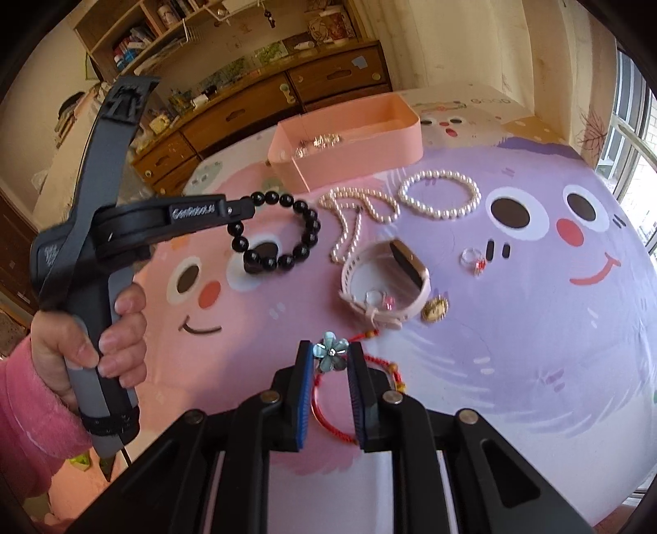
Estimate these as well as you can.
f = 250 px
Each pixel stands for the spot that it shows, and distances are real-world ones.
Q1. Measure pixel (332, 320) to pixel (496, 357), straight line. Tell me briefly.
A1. roughly 12.1 centimeters

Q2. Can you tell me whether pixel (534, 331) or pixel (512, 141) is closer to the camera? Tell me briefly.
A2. Pixel (534, 331), by the look of it.

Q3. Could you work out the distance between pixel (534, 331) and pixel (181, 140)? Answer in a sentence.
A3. My estimate is 118.6 centimeters.

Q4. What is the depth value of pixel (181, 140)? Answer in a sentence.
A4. The camera is 78.8 centimeters from pixel (181, 140).

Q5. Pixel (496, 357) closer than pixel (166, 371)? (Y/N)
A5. Y.

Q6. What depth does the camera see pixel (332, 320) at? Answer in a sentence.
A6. I'd estimate 18.6 centimeters.

